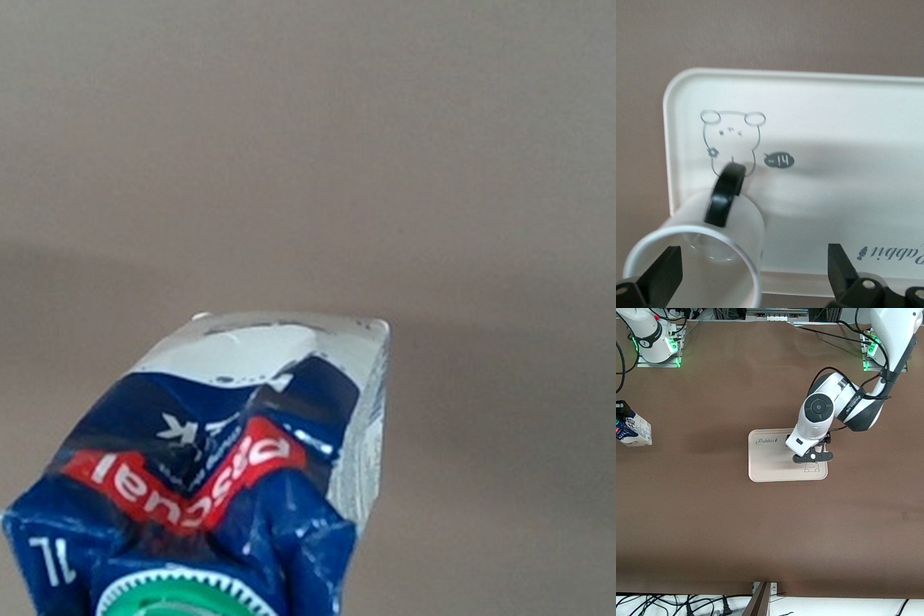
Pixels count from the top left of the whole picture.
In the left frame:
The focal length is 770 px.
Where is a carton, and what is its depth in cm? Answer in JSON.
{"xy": [204, 462], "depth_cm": 14.9}
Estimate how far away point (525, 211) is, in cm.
45.5
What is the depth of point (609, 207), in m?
0.451
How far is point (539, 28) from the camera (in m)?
0.421
